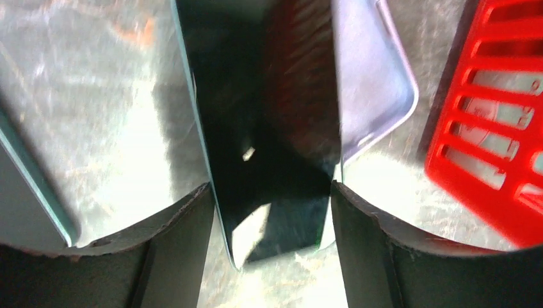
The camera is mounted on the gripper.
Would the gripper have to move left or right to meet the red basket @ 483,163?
right
